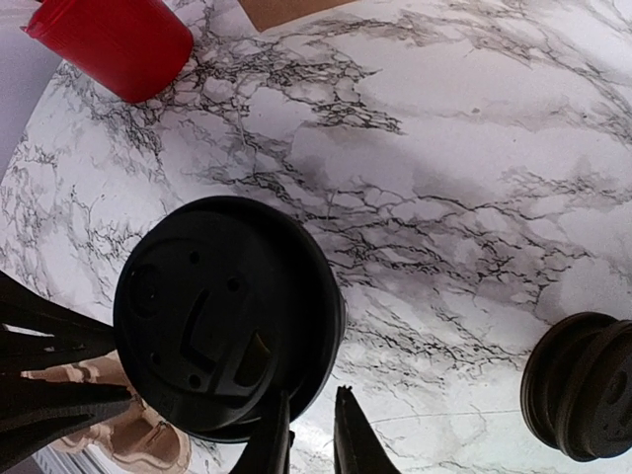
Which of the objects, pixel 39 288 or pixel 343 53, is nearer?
pixel 343 53

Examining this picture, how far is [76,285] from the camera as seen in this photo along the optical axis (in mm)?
286

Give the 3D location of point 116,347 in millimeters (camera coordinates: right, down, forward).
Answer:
(-76, 45, 115)

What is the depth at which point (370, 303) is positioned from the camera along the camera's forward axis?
0.204m

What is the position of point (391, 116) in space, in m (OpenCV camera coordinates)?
(0.058, -0.082, 0.224)

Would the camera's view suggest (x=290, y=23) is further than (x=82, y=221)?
No

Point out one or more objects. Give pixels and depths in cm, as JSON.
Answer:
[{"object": "lid", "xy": [227, 311], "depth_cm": 9.7}]

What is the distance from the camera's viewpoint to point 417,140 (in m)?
0.216

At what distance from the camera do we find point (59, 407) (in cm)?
7.2

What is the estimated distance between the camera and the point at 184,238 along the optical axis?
10.7 cm

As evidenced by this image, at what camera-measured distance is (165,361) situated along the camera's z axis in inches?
3.93

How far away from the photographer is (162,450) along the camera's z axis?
19.0 cm

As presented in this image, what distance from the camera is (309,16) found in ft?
0.871

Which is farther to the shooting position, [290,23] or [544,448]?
[290,23]

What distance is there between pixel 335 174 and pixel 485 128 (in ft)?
0.359

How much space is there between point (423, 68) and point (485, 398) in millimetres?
230

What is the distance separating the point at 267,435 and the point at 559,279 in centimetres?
19.5

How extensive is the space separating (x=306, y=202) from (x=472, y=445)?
194 millimetres
